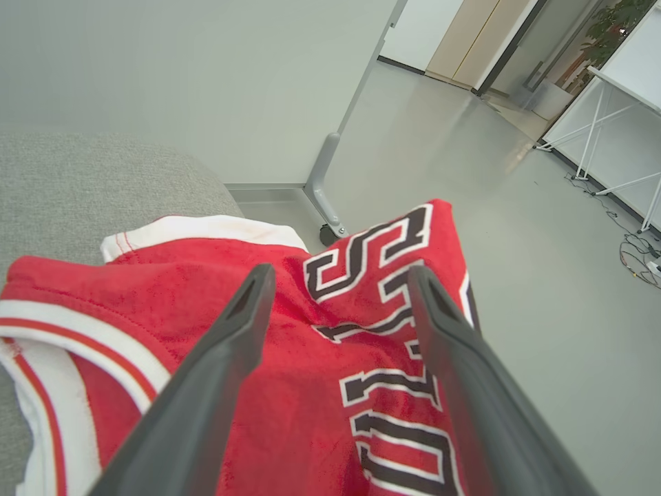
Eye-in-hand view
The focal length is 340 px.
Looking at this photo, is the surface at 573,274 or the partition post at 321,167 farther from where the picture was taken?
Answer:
surface at 573,274
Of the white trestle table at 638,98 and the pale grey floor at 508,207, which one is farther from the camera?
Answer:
white trestle table
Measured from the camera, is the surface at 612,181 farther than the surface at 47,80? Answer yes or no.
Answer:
yes
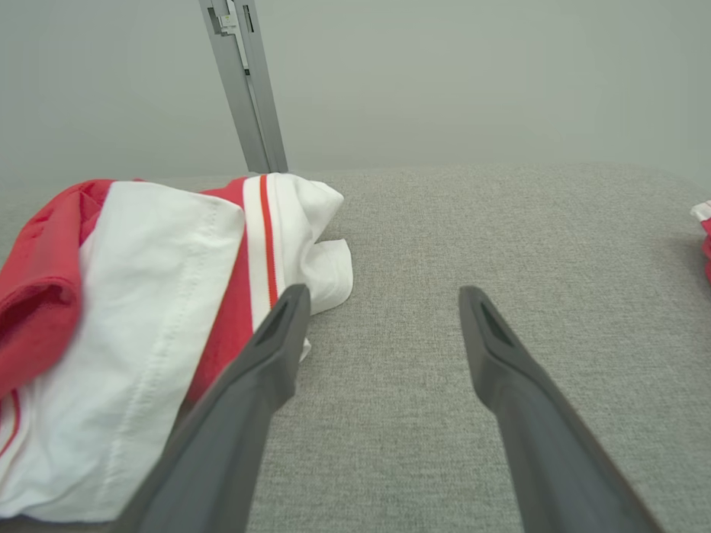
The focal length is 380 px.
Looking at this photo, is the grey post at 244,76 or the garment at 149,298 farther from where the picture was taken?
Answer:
grey post
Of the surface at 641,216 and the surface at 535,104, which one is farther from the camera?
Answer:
surface at 535,104
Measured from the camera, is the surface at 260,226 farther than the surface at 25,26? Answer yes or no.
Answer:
no
